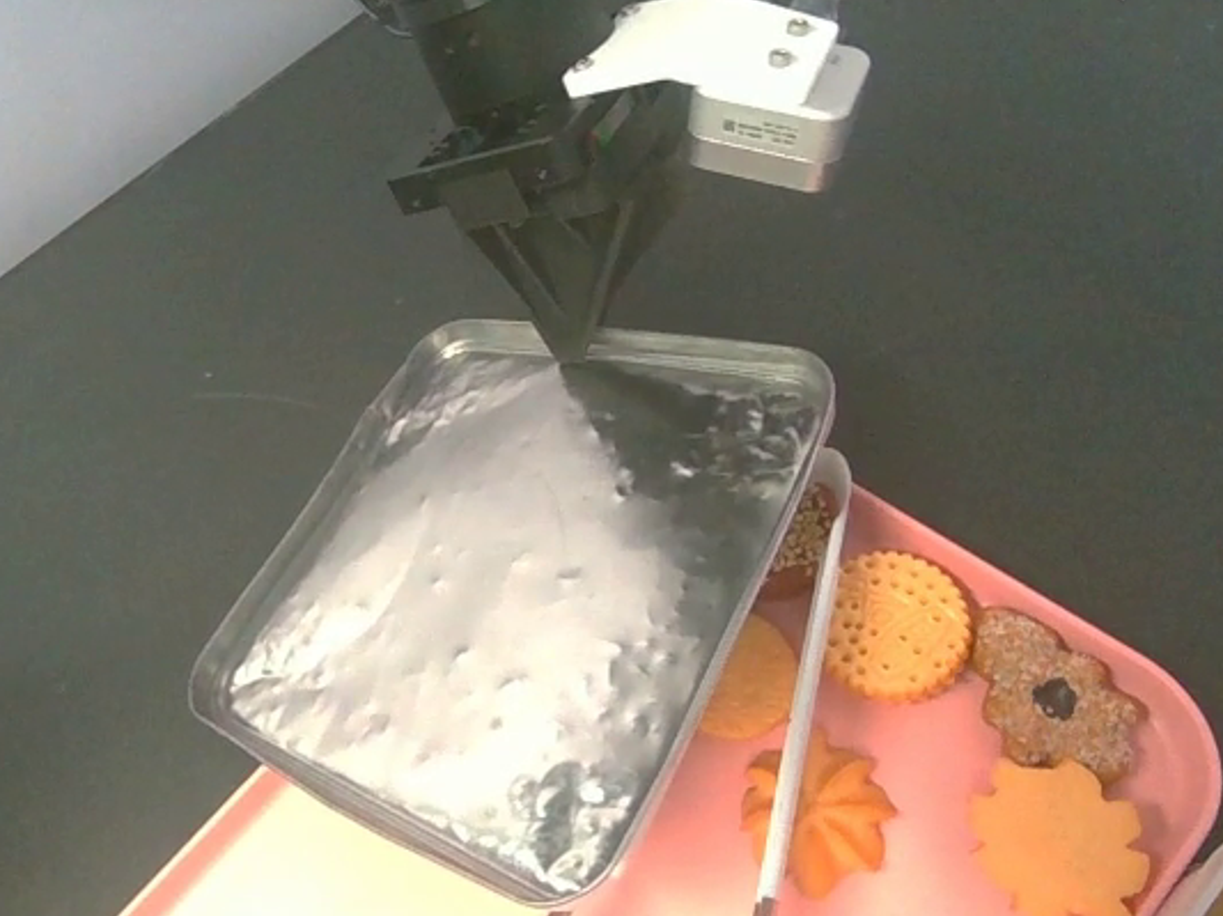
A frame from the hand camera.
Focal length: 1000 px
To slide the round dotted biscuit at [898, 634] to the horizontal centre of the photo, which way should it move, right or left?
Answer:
left
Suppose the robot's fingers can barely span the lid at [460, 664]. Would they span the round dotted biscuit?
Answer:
yes
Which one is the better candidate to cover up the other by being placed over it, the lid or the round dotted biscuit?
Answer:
the lid
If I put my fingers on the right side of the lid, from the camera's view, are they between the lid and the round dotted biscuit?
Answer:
yes
